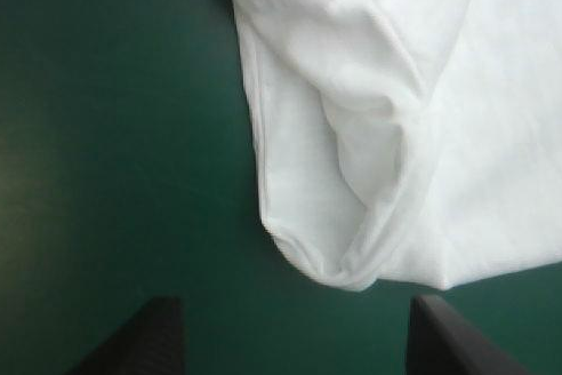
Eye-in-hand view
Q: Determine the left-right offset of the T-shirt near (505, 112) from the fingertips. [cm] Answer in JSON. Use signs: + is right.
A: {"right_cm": 7.9}
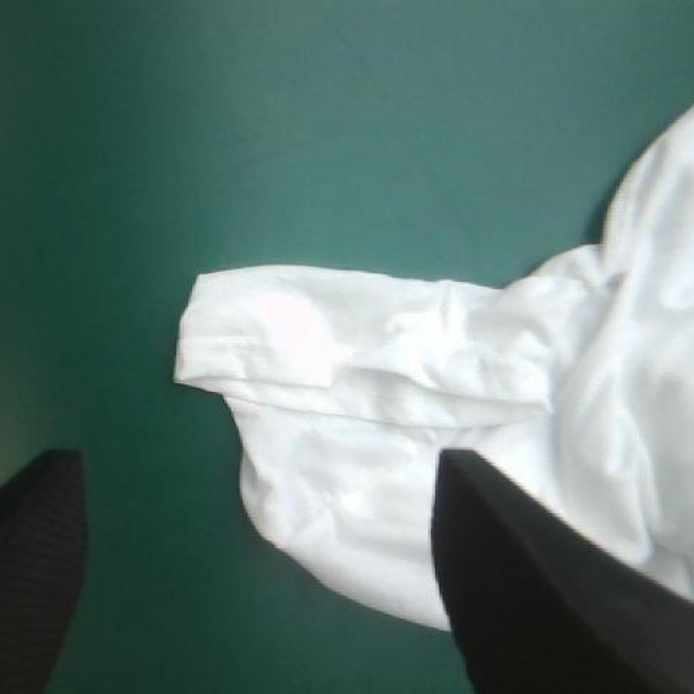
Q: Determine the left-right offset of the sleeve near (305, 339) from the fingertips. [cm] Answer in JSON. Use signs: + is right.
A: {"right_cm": 2.3}
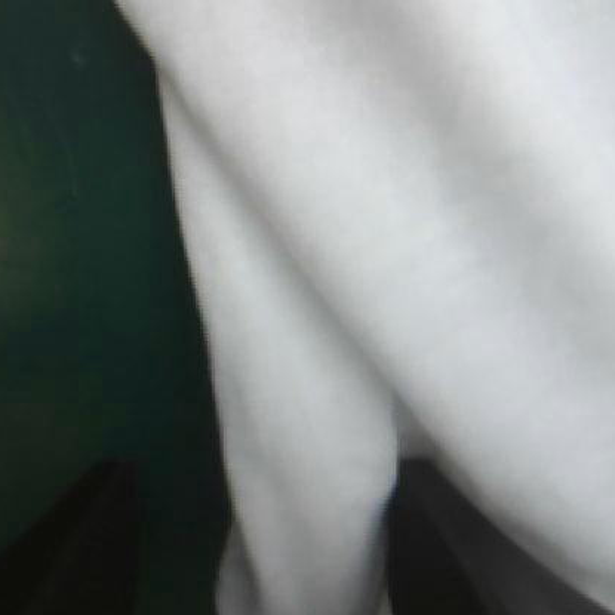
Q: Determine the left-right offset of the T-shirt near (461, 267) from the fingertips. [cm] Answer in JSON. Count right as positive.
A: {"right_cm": 2.5}
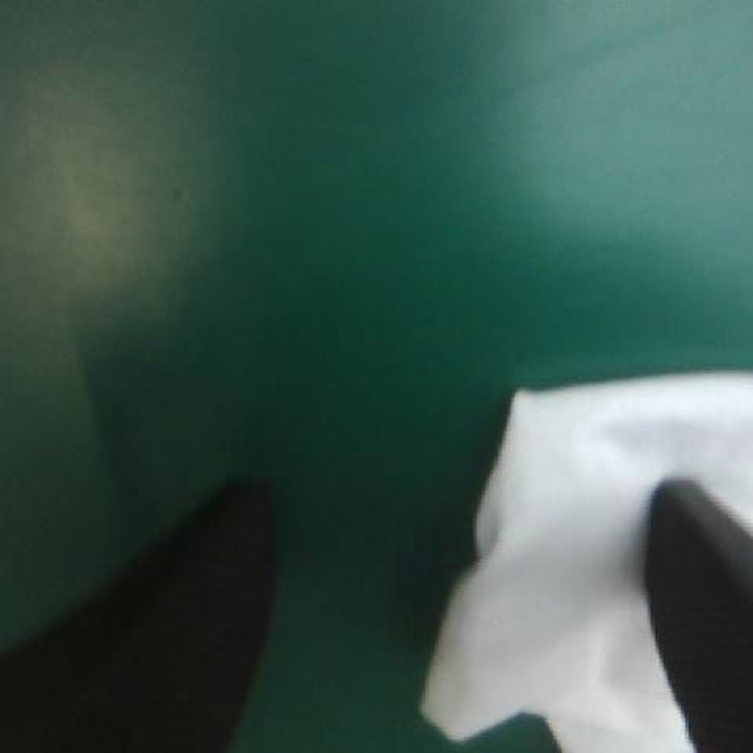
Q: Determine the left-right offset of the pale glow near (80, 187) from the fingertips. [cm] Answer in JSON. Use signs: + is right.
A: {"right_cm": -5.2}
